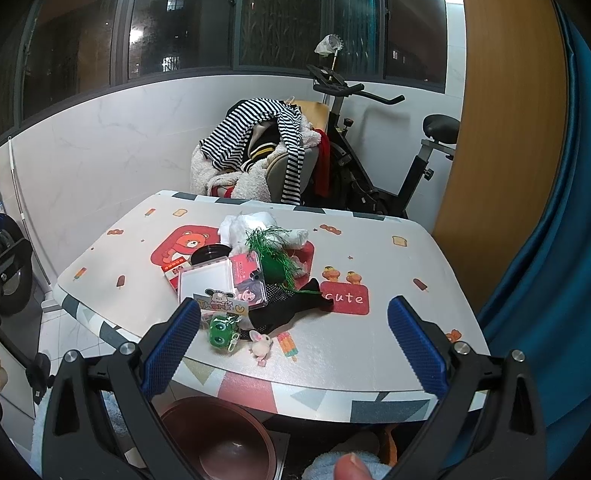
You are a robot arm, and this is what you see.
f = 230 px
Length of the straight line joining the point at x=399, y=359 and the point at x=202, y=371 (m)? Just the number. 0.295
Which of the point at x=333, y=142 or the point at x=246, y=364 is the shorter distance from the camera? point at x=246, y=364
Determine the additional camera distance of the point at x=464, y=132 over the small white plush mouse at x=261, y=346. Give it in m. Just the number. 0.138
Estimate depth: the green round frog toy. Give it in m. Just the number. 0.307
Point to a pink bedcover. pink bedcover not visible
